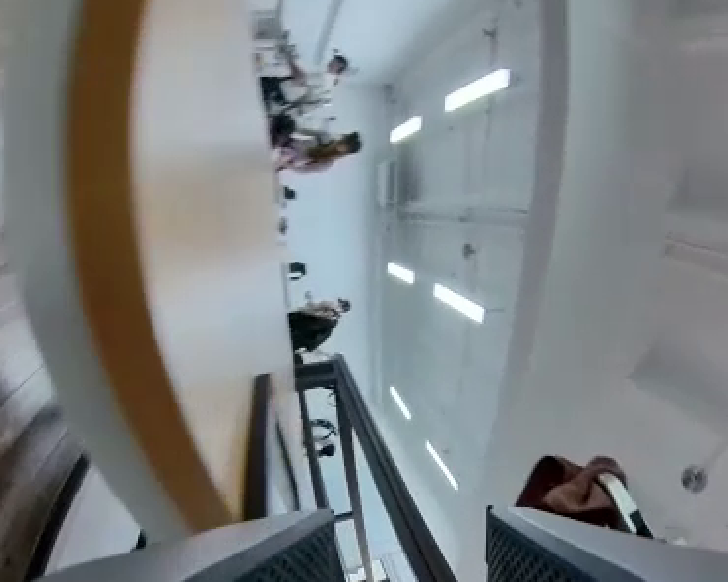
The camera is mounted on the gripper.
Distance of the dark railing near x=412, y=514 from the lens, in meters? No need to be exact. About 0.60 meters.
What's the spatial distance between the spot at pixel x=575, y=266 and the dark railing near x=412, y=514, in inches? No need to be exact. Around 68 inches, point to point.
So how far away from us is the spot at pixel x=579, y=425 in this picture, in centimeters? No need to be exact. 212 centimeters or so.
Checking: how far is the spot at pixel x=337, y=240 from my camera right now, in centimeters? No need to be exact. Estimated at 670 centimeters.
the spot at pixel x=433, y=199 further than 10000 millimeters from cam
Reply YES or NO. NO.
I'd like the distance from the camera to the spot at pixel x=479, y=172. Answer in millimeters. 4248 millimeters.
